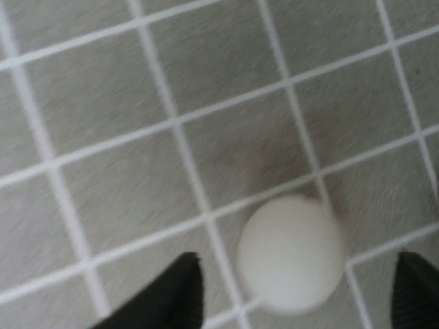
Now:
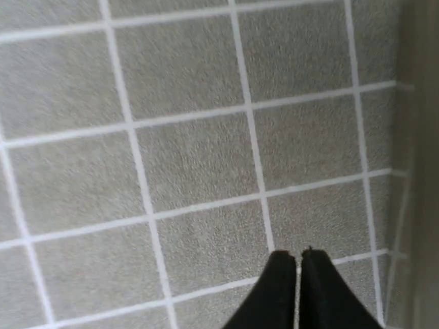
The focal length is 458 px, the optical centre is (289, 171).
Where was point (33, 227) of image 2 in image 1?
out of view
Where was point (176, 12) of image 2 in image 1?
[160, 229]
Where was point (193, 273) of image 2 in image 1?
out of view
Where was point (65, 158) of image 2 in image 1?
out of view
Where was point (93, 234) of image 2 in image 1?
out of view
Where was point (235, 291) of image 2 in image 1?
out of view
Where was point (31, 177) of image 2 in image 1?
out of view
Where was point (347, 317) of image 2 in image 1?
on the gripper
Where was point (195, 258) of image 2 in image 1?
out of view
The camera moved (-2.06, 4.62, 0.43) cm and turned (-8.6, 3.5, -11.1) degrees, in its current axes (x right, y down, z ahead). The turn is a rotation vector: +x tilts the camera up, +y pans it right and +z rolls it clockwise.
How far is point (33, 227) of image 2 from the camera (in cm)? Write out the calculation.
Same point in image 1: out of view, so can't triangulate
Estimated depth ≈ 18.2 cm
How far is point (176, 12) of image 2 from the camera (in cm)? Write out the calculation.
Same point in image 1: (160, 229)
Lens distortion: small
With the camera's turn undone = (160, 229) rotated by (8.6, -3.5, 11.1) degrees = (128, 132)
Disparity in y = 132 − 12 = 120 px
Pixels from centre = 132 − 171 = -39 px
Depth = (focal length × move down − pixels from centre × move ahead) ÷ disparity = (458 × 4.62 − (-39) × 0.43) ÷ 120 = (2115.96 − (-16.77)) ÷ 120 = 2132.73 ÷ 120 = 17.8 cm
